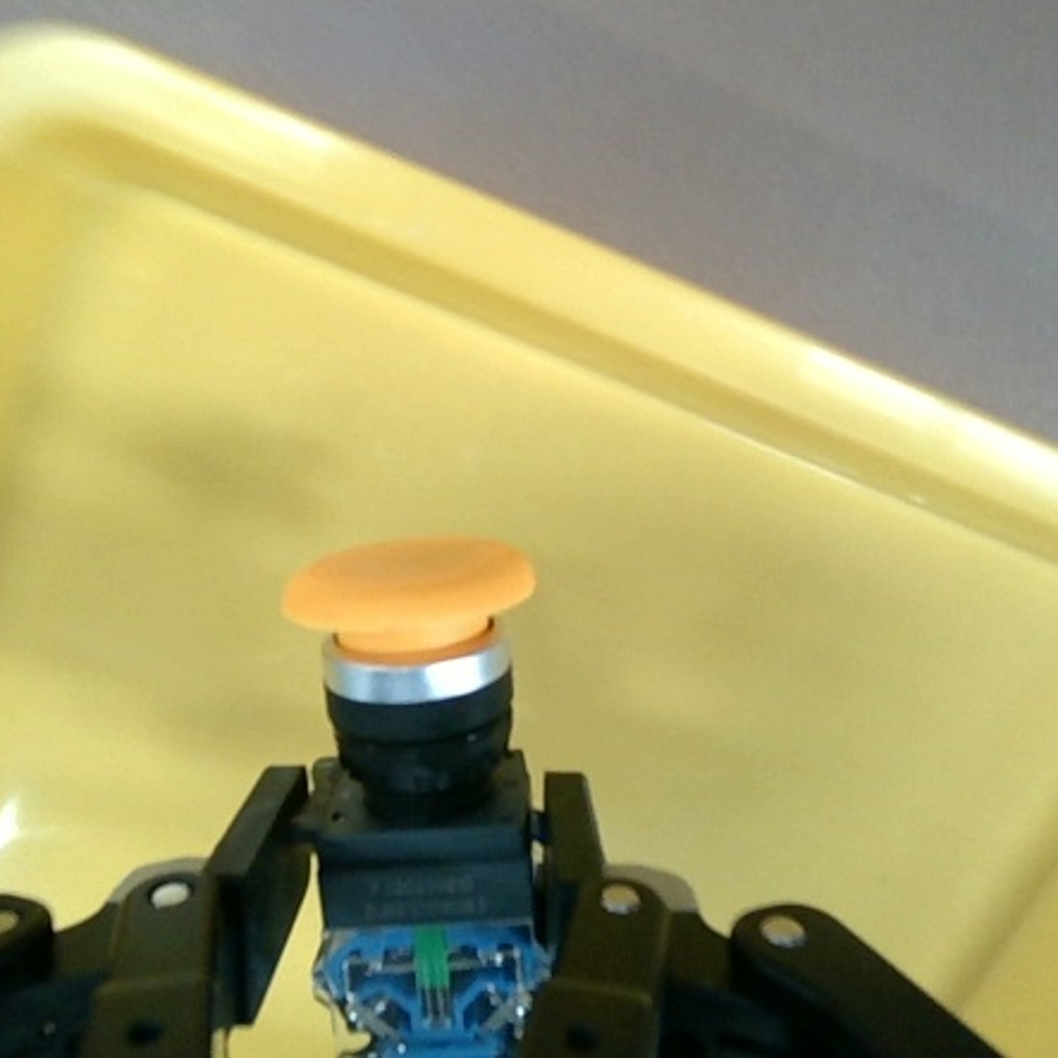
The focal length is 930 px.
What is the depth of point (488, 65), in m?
0.183
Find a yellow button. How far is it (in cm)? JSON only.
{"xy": [397, 598], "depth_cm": 13.3}
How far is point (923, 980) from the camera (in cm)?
25.6
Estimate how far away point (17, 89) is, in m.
0.154
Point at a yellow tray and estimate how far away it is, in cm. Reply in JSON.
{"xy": [875, 662], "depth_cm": 22.6}
